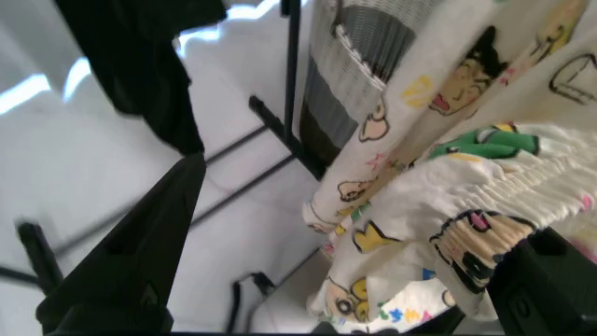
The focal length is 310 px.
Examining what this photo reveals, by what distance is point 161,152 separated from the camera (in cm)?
92.6

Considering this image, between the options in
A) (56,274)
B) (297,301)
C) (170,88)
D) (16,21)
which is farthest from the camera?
(16,21)

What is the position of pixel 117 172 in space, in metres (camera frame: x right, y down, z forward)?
(-0.519, 0.009, 0.881)

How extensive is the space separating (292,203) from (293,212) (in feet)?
0.08

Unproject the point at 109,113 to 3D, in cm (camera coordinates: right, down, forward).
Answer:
(-60.3, -18.1, 98.3)

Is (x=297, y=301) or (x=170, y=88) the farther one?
(x=297, y=301)

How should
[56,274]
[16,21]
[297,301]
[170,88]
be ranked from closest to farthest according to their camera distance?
1. [170,88]
2. [297,301]
3. [56,274]
4. [16,21]

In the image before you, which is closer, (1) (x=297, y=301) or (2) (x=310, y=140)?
(1) (x=297, y=301)

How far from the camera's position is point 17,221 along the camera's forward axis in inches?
31.03

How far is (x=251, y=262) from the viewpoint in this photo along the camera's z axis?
78.6 centimetres

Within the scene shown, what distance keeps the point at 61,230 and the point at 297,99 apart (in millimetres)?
730

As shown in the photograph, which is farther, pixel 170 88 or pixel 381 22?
pixel 381 22

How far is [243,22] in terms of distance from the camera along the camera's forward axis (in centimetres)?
126.2

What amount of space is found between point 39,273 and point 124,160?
34.5 centimetres

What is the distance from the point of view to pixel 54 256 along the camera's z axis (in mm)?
750

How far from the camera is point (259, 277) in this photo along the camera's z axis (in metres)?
0.57

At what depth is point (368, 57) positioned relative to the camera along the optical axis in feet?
3.19

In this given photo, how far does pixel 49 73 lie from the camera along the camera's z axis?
100.6cm

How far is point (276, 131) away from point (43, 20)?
0.80 metres

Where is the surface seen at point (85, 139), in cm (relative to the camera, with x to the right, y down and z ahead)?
(-64.4, -9.1, 92.7)

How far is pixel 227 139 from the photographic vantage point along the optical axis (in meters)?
0.97

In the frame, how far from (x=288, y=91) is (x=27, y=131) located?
2.683ft

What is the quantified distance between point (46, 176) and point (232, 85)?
622 millimetres
